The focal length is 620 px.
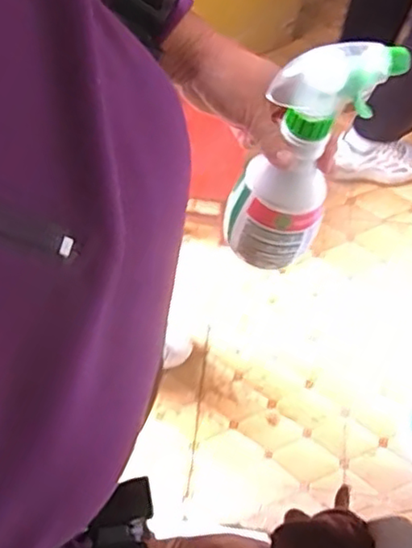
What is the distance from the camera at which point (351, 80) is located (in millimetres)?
395

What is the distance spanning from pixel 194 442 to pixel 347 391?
1.090 feet

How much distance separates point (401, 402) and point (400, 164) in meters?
0.552

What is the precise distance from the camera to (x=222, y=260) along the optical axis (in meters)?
1.427

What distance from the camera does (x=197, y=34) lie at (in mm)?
426

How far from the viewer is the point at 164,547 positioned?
43.3 cm

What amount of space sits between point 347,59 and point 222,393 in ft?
3.321

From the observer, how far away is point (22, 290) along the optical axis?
224mm

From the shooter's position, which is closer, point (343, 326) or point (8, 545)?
point (8, 545)

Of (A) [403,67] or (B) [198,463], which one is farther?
(B) [198,463]

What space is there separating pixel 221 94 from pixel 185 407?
3.189ft

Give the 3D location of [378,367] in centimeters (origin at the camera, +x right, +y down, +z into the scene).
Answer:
(36.4, 19.6, 133.0)

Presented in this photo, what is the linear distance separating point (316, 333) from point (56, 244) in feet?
3.865

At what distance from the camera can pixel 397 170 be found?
1.476 metres

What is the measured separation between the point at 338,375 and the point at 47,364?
3.805 ft

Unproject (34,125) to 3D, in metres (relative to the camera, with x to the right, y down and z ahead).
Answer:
(-0.060, -0.052, 0.216)

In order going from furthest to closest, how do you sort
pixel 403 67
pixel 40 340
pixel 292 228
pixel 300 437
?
pixel 300 437
pixel 292 228
pixel 403 67
pixel 40 340

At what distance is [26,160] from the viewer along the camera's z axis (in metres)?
0.219

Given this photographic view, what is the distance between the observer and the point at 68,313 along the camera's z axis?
0.780 feet

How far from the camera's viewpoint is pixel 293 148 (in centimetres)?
44.0

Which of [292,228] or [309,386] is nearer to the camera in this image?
[292,228]

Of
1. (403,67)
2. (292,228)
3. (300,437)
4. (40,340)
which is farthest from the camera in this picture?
(300,437)

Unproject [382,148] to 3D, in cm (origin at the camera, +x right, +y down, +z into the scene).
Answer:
(40.1, -28.6, 140.4)
